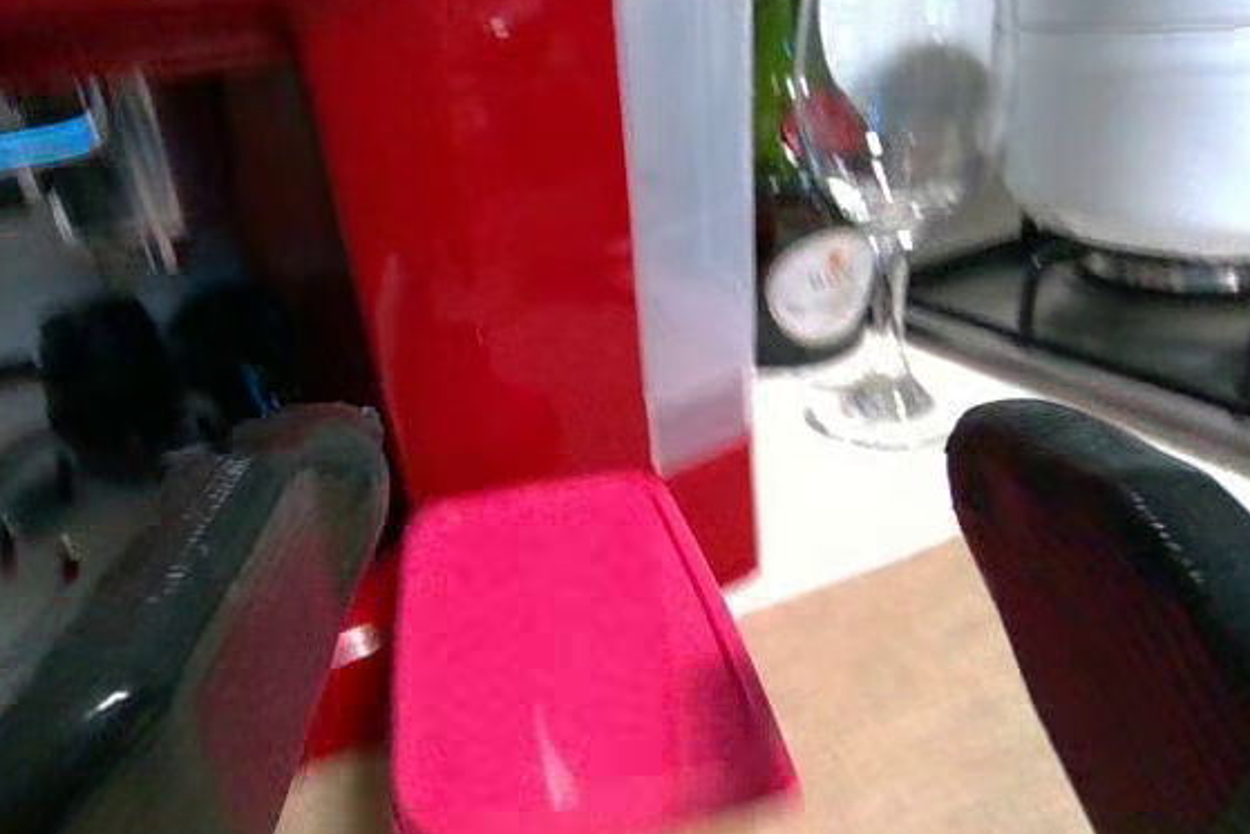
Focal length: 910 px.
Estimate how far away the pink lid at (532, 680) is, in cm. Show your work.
True size ≈ 6.7 cm
Endpoints: (392, 699), (748, 651)
Apparent size = √((748 - 392)² + (699 - 651)²) = 359 px
Distance from the camera = focal length · true size / apparent size = 910 · 6.7 / 359 = 17.0 cm
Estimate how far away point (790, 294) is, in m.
0.412
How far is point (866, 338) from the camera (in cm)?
42.0
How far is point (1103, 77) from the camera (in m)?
0.392
